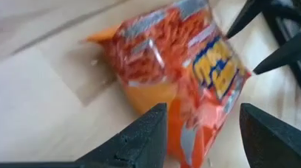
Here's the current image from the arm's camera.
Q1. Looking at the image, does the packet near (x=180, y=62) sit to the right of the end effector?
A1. no

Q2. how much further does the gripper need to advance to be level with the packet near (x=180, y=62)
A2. 5.7 cm

